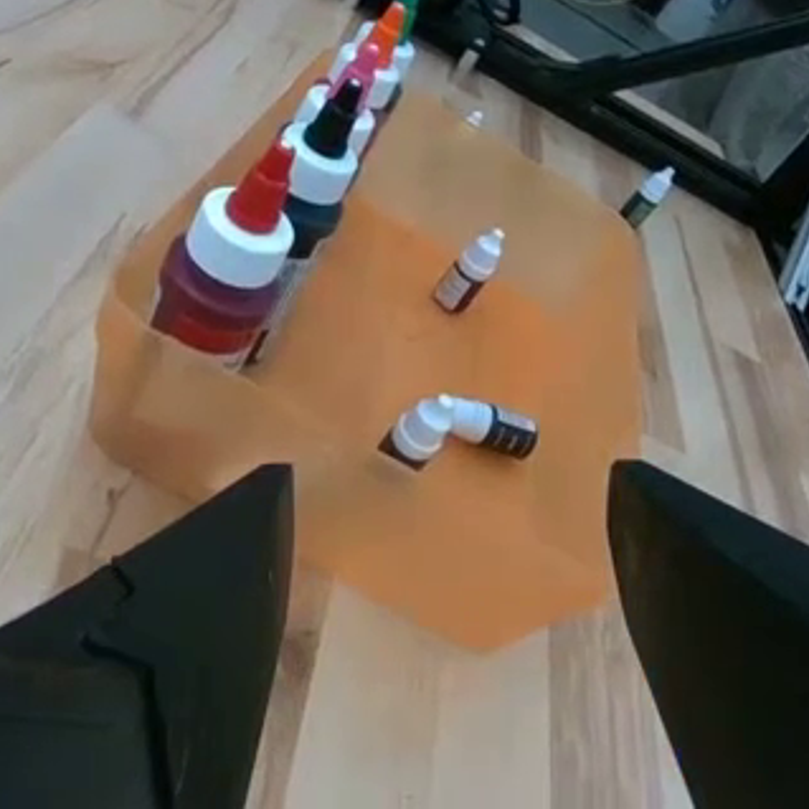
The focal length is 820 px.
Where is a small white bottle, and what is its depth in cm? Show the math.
Location: (465, 277)
Endpoints: (442, 308), (500, 231)
Size in the image = √((500 − 442)² + (308 − 231)²) = 96 px
Physical size ≈ 4.9 cm
Depth = focal length × physical size / size in the image = 820 × 4.9 / 96 = 41.9 cm
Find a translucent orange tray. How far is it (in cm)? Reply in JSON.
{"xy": [465, 541], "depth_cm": 24.9}
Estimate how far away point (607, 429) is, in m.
0.325
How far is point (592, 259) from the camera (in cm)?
44.3
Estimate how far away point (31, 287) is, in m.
0.306
